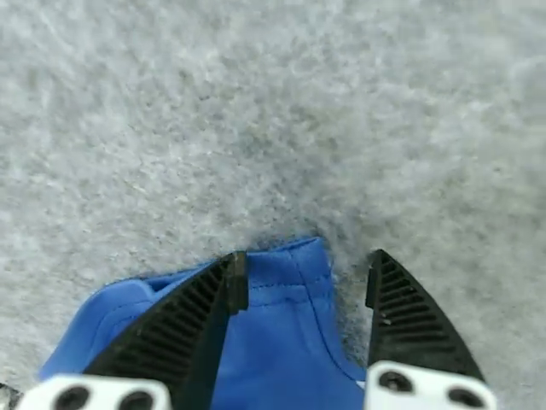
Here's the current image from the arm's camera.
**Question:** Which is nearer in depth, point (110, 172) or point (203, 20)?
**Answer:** point (203, 20)

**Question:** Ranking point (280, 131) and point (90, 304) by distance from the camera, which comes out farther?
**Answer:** point (90, 304)

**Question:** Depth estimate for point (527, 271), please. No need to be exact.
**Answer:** about 12 centimeters

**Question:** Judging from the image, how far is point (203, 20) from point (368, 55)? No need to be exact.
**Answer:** about 4 centimeters

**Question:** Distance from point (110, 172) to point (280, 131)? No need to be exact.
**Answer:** about 5 centimeters

